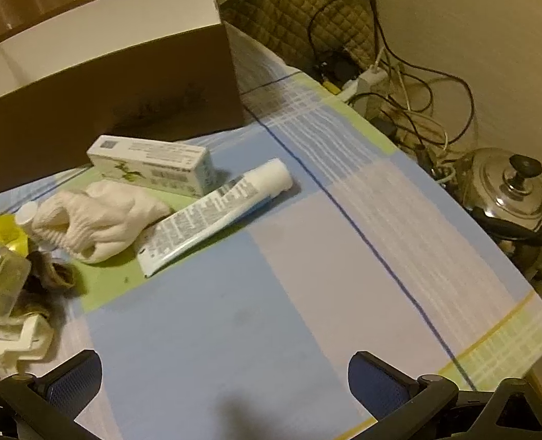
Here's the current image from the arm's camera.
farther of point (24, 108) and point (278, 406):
point (24, 108)
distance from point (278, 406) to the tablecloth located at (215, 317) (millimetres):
79
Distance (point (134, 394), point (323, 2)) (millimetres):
873
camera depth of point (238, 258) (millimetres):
292
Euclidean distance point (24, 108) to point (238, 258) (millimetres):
251
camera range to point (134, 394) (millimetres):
232
